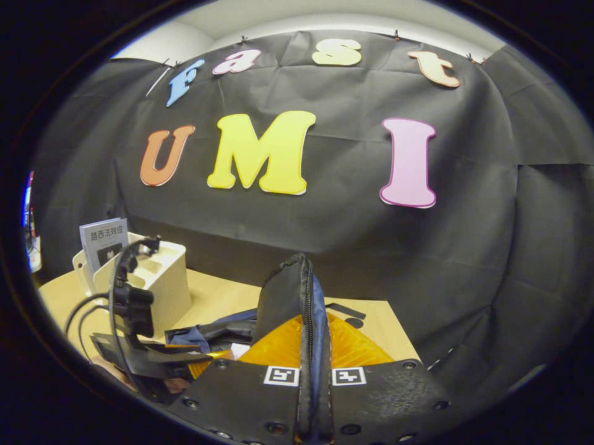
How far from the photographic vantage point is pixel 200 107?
24.21 inches

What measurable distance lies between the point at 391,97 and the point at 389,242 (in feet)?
1.743

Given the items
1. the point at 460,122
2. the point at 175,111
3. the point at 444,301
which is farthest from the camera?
the point at 175,111

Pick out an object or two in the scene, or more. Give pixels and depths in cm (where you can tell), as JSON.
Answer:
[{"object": "grey book", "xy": [104, 241]}, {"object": "bookshelf", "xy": [159, 277], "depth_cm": 32.8}]

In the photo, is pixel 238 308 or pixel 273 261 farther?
pixel 273 261

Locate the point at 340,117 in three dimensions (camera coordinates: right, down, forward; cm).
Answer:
(12.2, -36.2, 52.9)

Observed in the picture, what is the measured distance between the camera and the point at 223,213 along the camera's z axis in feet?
2.090

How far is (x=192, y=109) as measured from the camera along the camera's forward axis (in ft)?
2.025

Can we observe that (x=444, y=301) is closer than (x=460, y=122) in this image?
No

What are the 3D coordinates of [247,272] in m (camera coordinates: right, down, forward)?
(-0.170, 0.188, 0.652)

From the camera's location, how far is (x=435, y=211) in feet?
1.581

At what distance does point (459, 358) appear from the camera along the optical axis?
0.436m

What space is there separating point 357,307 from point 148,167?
3.297 ft

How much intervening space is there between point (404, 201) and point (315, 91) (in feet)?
1.605

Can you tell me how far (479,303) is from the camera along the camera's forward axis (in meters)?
0.453

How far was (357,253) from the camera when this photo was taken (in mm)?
561

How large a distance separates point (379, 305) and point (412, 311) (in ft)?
0.410

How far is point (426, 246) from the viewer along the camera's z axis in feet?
1.659
